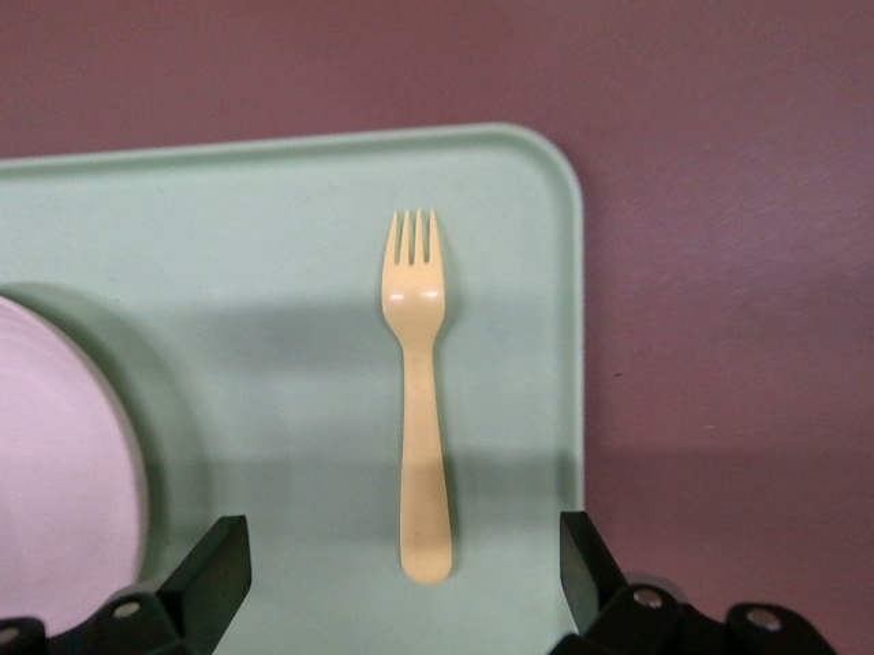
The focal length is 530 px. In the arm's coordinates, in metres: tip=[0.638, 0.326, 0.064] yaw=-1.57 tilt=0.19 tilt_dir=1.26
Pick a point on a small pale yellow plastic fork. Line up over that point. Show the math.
Small pale yellow plastic fork: at (419, 397)
Where the gripper would land: (437, 466)
Error right in the picture: about -0.007 m
Error up in the picture: about 0.028 m
Picture right, in the arm's axes = (cos(yaw), sin(yaw)) = (cos(-1.57), sin(-1.57)) = (0.001, -1.000)
Picture up, in the arm's axes = (-sin(yaw), cos(yaw)) = (1.000, 0.001)
Move = error right * picture right + error up * picture up = -0.007 * (0.001, -1.000) + 0.028 * (1.000, 0.001) = (0.028, 0.007) m
Goal = tip + move = (0.638, 0.326) + (0.028, 0.007) = (0.666, 0.333) m
Distance to move = sqrt(0.028^2 + 0.007^2) = 0.029 m
Lined up before the move (within 0.02 m)? 0.029 >= 0.02, so no
